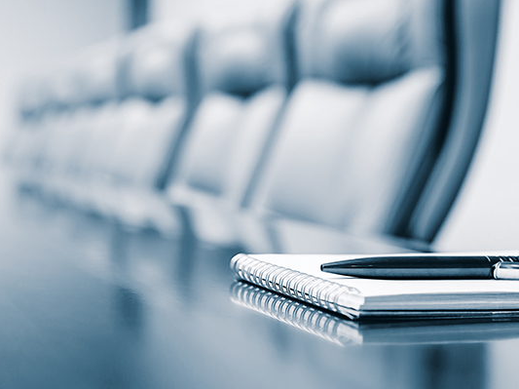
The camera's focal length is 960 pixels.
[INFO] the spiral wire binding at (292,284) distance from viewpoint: 35.8 cm
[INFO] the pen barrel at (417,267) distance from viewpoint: 36.1 cm
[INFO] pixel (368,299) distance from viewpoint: 32.6 cm
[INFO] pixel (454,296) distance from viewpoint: 33.6 cm
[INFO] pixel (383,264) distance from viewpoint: 35.8 cm
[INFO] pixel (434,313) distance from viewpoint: 33.6 cm
